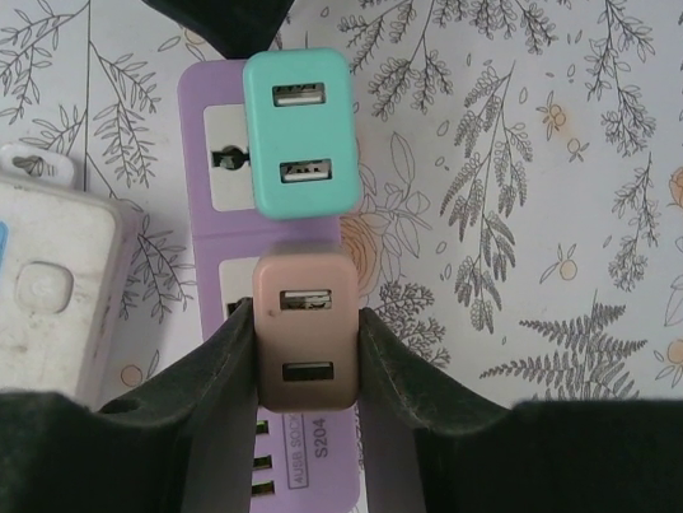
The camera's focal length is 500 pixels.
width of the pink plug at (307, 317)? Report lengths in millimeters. around 25 mm
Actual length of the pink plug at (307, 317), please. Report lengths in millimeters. around 40 mm
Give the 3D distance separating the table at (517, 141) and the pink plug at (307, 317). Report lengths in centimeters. around 13.5 cm
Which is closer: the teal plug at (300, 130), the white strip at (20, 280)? the teal plug
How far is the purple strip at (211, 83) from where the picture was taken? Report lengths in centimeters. around 14.3 cm
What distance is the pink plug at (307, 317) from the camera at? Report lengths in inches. around 4.8 in
